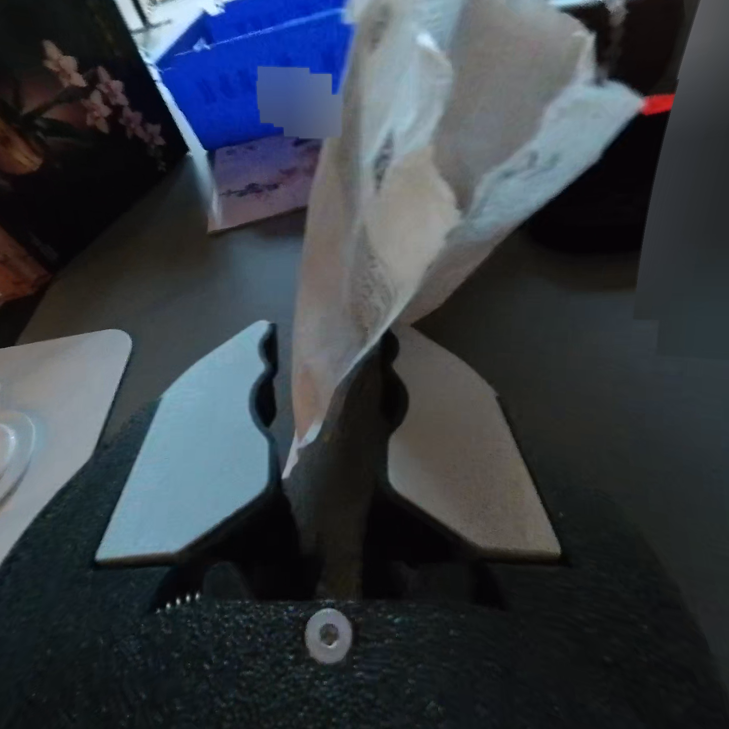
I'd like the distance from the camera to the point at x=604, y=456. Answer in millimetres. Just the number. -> 203
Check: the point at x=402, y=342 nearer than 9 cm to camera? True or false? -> false
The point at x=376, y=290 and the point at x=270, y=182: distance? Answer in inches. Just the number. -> 14.6
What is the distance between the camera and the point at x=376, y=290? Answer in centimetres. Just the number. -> 9.8
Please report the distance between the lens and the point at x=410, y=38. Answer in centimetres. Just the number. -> 8.6
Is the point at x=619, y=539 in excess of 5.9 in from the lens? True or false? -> false
